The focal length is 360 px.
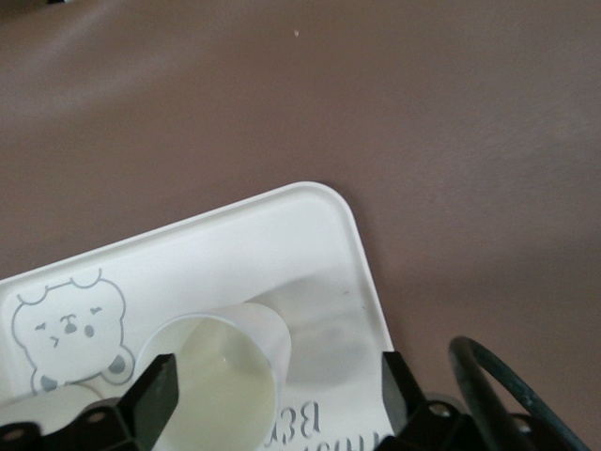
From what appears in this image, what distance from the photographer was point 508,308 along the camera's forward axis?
234mm

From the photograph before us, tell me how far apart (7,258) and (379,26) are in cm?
34.5

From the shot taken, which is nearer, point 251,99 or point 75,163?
point 251,99

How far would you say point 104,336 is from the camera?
284mm

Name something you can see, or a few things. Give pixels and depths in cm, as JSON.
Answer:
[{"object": "cup", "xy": [221, 375], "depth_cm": 23.6}]

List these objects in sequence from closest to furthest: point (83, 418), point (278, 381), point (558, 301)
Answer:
point (83, 418), point (278, 381), point (558, 301)

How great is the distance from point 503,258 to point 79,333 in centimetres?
32.1

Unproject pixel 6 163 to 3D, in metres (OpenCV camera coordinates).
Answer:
(-0.248, -0.053, 0.301)

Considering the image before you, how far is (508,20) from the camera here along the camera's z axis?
0.772 feet

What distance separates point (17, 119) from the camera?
0.982 ft

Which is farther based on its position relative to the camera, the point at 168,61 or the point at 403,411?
the point at 168,61

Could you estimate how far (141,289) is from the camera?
10.97 inches

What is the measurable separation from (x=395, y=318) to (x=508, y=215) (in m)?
0.10

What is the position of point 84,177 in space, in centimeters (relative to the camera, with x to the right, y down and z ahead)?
(-17.4, -4.0, 28.9)

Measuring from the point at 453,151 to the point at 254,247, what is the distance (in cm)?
15.1

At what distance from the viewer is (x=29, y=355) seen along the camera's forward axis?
297 mm

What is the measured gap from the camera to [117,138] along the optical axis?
284 millimetres

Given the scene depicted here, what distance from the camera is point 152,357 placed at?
189mm
